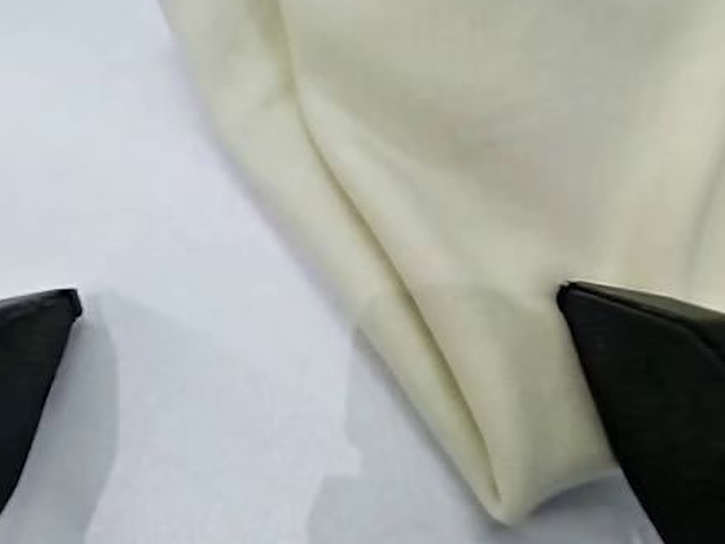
**In this picture, how far from the camera is the point at (528, 319)?**
It's 8.7 cm away.

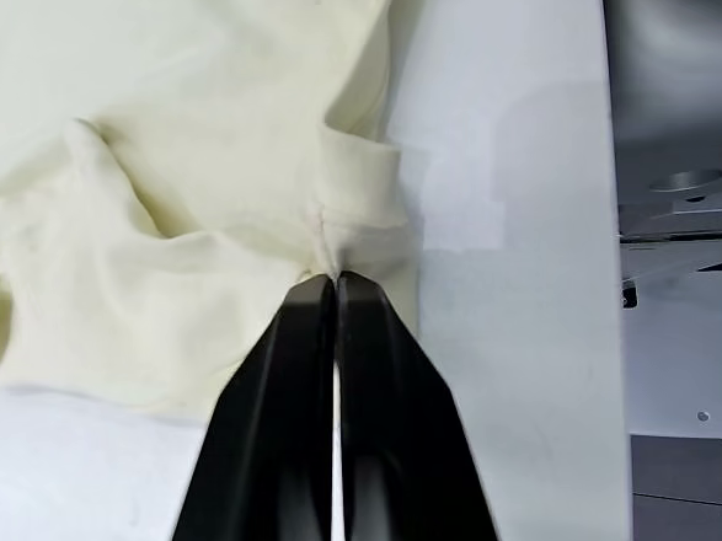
**In this picture, how far from the camera is the point at (540, 381)?**
It's 10.4 cm away.

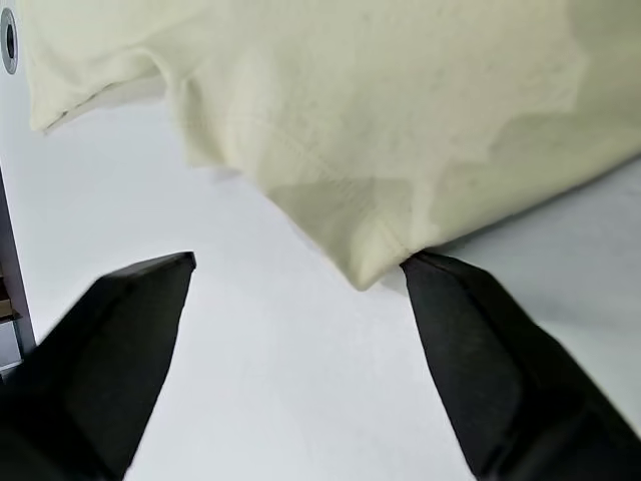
**In this picture, how far from the camera is the point at (384, 261)?**
It's 9.1 cm away.

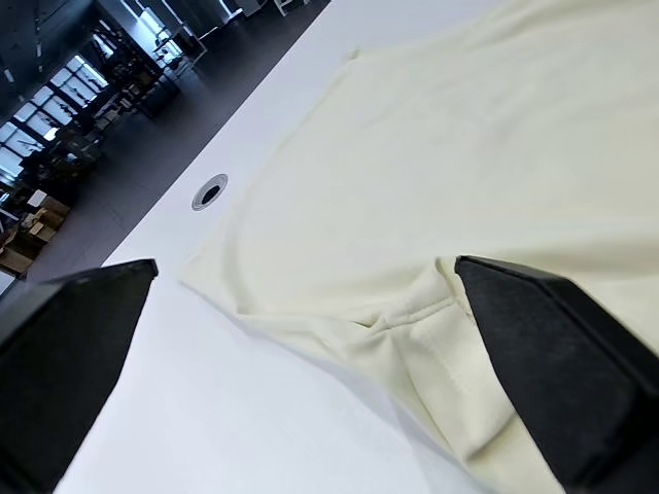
**In this picture, how far from the camera is the point at (541, 318)?**
It's 6.3 cm away.

